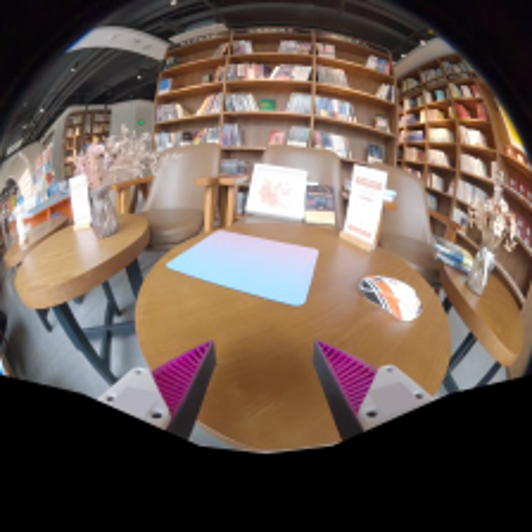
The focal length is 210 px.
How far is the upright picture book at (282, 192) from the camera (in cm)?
107.7
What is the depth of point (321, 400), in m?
0.173
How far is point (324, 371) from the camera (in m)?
0.116
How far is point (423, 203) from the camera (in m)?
0.986
